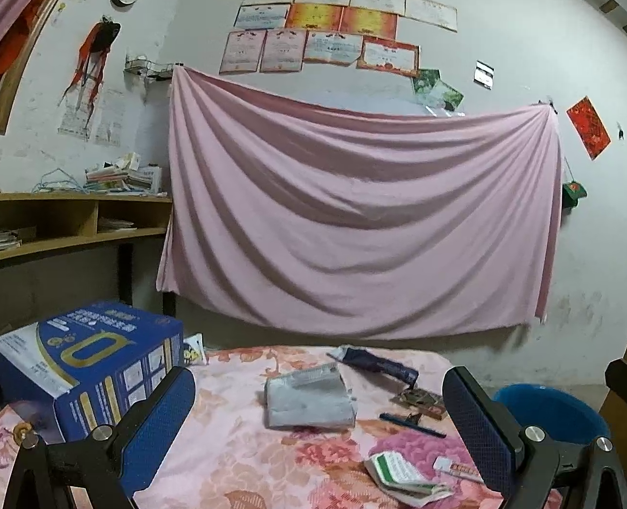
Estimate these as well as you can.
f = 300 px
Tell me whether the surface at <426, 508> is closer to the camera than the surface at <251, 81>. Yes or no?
yes
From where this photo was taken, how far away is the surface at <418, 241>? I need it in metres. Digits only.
1.156
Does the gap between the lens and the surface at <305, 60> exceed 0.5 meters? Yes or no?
yes
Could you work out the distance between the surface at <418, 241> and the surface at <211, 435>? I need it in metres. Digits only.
1.093
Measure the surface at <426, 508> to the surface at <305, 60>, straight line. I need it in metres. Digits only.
1.489
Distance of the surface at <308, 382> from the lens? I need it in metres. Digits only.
0.279
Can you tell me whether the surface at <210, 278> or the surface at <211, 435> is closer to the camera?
surface at <211, 435>
